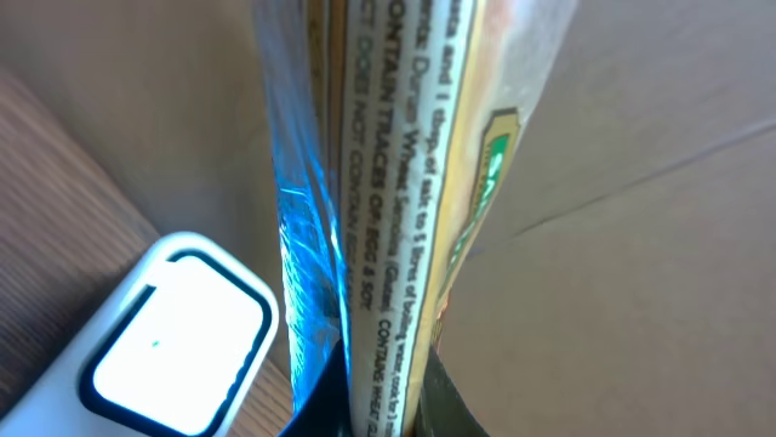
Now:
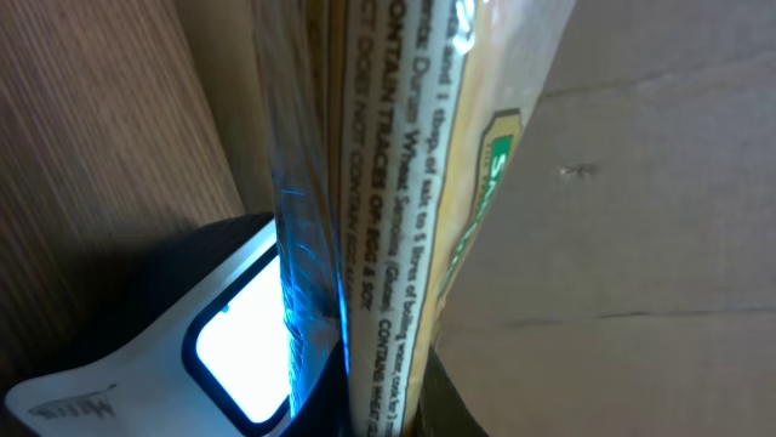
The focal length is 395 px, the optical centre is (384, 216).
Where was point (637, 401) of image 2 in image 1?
[581, 298]
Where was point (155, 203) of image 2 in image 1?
[63, 271]
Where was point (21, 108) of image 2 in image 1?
out of view
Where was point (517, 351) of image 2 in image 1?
[458, 290]
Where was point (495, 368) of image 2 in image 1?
[447, 312]
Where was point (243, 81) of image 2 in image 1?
[120, 132]
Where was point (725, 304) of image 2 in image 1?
[619, 180]
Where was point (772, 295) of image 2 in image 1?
[655, 157]
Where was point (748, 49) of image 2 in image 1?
out of view
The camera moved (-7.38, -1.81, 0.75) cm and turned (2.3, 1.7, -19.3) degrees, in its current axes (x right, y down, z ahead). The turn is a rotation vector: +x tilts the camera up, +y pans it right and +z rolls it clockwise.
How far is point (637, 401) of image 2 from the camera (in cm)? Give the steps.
In image 1: (581, 298)
Lens distortion: small
With the camera's turn undone = (581, 298) rotated by (-2.3, -1.7, 19.3) degrees = (529, 372)
Shift in x = 529 − 637 = -108 px
Pixels from centre = 529 − 384 = 145 px
Depth = (focal length × move right − pixels from centre × move ahead) / shift = (395 × (-7.38) − 145 × 0.75) / (-108) = (-2915.1 − 108.75) / (-108) = -3023.85 / (-108) = 28.0 cm
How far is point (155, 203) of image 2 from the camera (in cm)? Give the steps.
In image 1: (63, 271)
Lens distortion: small
With the camera's turn undone = (63, 271) rotated by (-2.3, -1.7, 19.3) degrees = (40, 174)
Shift in x = 40 − 155 = -115 px
Pixels from centre = 40 − 384 = -344 px
Depth = (focal length × move right − pixels from centre × move ahead) / shift = (395 × (-7.38) − (-344) × 0.75) / (-115) = (-2915.1 − (-258)) / (-115) = -2657.1 / (-115) = 23.1 cm
